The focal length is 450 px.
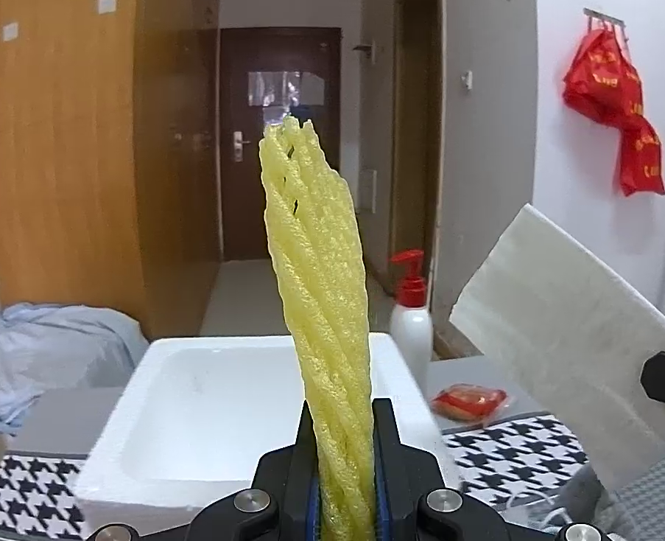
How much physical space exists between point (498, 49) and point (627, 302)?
5.492 feet

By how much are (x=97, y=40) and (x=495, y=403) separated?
1430 millimetres

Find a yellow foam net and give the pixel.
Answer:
(319,298)

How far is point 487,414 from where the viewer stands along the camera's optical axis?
0.467 metres

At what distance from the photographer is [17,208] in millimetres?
1239

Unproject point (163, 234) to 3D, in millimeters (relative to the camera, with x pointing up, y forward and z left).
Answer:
(148, 1699, 663)

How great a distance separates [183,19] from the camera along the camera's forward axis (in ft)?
6.226

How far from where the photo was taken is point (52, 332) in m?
1.198

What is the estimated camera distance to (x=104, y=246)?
1.333 metres

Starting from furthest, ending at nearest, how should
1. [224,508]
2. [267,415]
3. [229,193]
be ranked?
[229,193], [267,415], [224,508]

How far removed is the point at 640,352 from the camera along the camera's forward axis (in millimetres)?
144

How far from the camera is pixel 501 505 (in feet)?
1.155

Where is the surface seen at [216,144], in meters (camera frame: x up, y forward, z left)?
(1.073, 3.679, 0.984)

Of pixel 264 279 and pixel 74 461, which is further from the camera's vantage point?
pixel 264 279

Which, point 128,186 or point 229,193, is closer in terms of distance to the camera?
point 128,186

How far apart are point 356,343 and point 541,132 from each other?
148.0cm

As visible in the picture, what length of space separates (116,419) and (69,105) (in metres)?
1.340

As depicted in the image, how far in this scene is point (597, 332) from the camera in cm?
15.5
